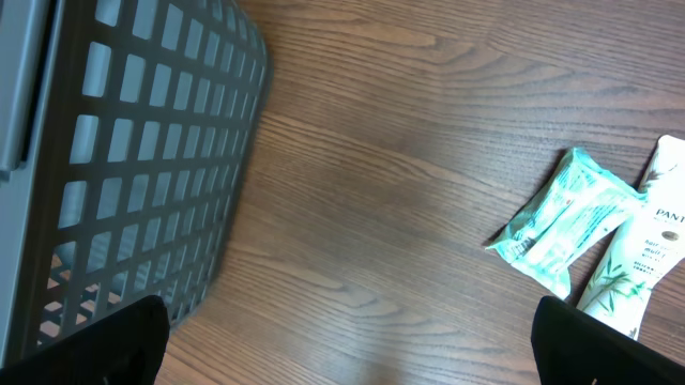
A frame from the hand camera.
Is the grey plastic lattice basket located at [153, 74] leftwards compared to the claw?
yep
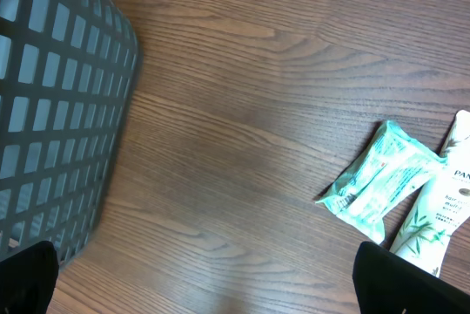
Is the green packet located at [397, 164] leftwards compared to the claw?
nope
